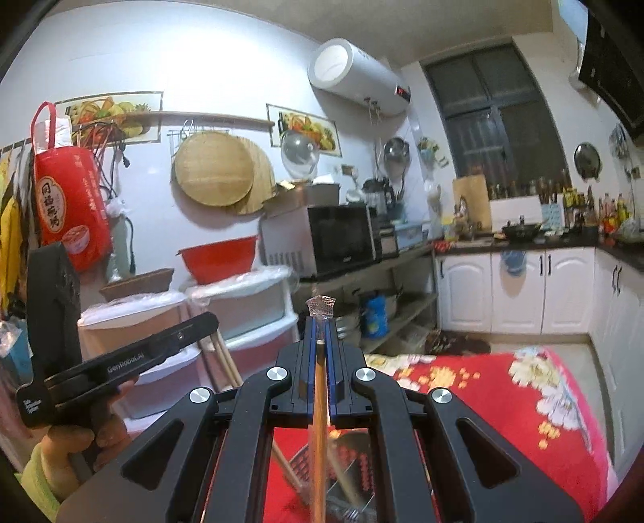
camera-to-pixel (263, 302) distance: 776 mm
camera-to-basket at (345, 463) distance: 244 mm
camera-to-pixel (193, 129) distance: 897 mm
camera-to-pixel (502, 381) distance: 388 mm
camera-to-pixel (284, 85) distance: 1255 mm
camera-to-pixel (386, 345) distance: 1317 mm
